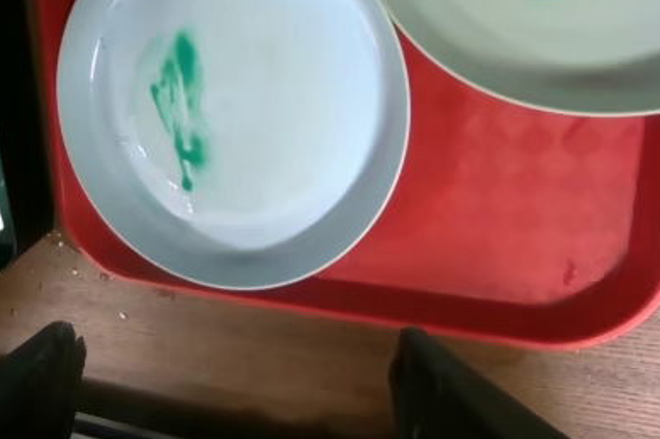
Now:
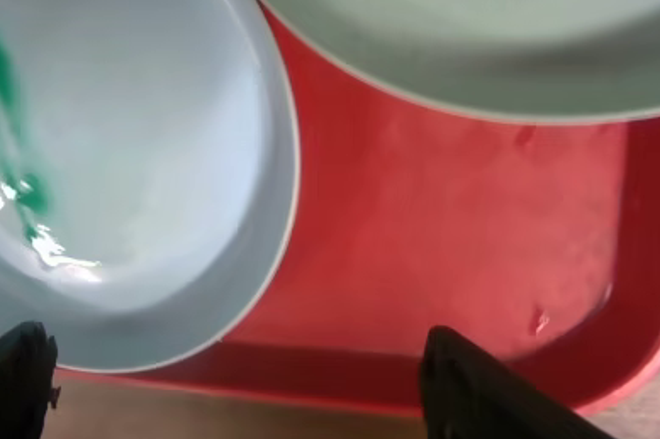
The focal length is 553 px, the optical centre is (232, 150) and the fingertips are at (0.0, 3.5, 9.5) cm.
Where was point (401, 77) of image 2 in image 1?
[487, 82]
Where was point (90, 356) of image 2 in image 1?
[214, 277]
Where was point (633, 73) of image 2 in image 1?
[648, 91]
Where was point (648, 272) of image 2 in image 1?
[653, 240]
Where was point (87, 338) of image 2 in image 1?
[215, 266]
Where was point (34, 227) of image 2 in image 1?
[191, 179]
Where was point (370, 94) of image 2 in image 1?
[463, 93]
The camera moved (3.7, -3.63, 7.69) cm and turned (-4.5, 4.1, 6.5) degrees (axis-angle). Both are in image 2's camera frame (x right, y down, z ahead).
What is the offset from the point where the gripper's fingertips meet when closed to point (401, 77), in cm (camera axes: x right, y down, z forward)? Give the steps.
In image 1: (487, 82)
Lens distortion: small
Corrected for the turn = (487, 82) rotated by (4.5, -4.1, -6.5) degrees = (432, 14)
Parallax in y = 14 - 77 = -63 px
Pixels from centre = 14 - 150 = -136 px
Depth = (focal length × move down - pixels from centre × move ahead) / parallax = (553 × (-3.63) - (-136) × 7.69) / (-63) = (-2007.39 - (-1045.84)) / (-63) = -961.55 / (-63) = 15.3 cm
Right of the camera = (x - centre x) × depth / focal length = (401 - 232) × 15.3 / 553 = 4.7 cm
Down from the camera = (y - centre y) × depth / focal length = (77 - 150) × 15.3 / 553 = -2.0 cm
From the fingertips = (right, down, depth) - fingertips = (4.7, -2.0, 15.3) - (0.0, 3.5, 9.5) = (4.7, -5.5, 5.8) cm
Between the fingers? no
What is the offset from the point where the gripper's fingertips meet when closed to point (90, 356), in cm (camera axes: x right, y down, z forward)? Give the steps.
In image 1: (214, 277)
Lens distortion: small
Corrected for the turn = (214, 277) rotated by (4.5, -4.1, -6.5) degrees = (187, 236)
Parallax in y = 236 - 356 = -120 px
Pixels from centre = 236 - 150 = 86 px
Depth = (focal length × move down - pixels from centre × move ahead) / parallax = (553 × (-3.63) - 86 × 7.69) / (-120) = (-2007.39 - 661.34) / (-120) = -2668.73 / (-120) = 22.2 cm
Right of the camera = (x - centre x) × depth / focal length = (90 - 232) × 22.2 / 553 = -5.7 cm
Down from the camera = (y - centre y) × depth / focal length = (356 - 150) × 22.2 / 553 = 8.3 cm
From the fingertips = (right, down, depth) - fingertips = (-5.7, 8.3, 22.2) - (0.0, 3.5, 9.5) = (-5.7, 4.8, 12.7) cm
Between the fingers? no
